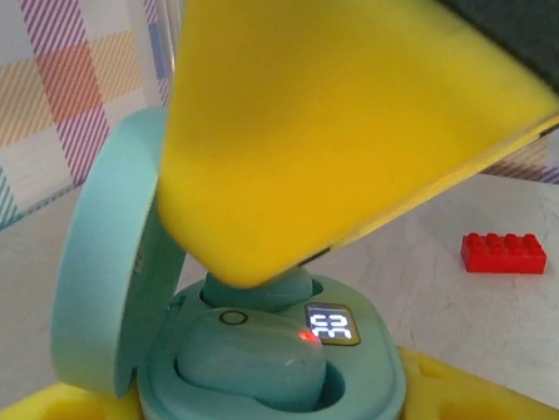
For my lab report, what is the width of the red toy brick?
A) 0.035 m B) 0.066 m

A

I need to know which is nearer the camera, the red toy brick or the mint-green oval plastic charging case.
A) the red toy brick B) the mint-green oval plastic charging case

B

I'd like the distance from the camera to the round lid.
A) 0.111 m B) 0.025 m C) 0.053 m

C

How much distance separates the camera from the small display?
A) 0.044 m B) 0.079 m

B

